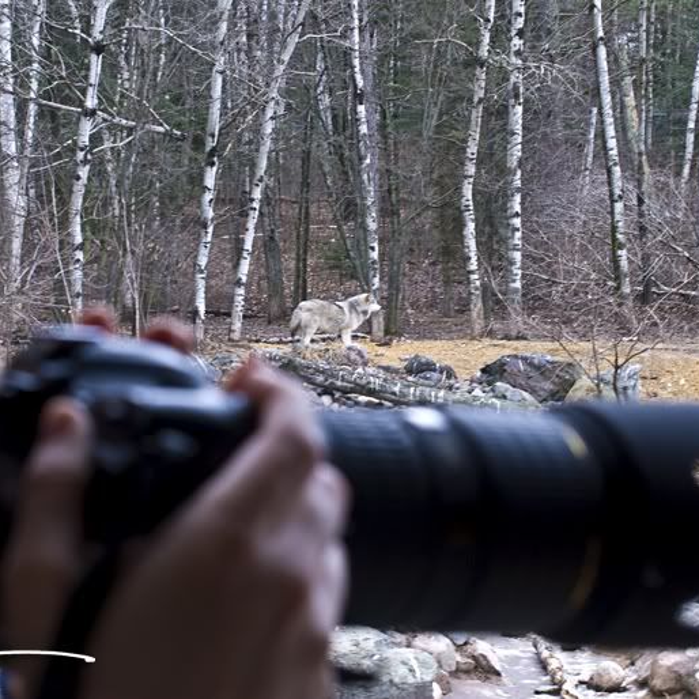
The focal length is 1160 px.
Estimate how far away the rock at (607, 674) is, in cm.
528.5
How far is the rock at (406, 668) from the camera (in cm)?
468.0
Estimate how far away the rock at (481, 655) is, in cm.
560.5
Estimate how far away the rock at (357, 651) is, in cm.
476.6
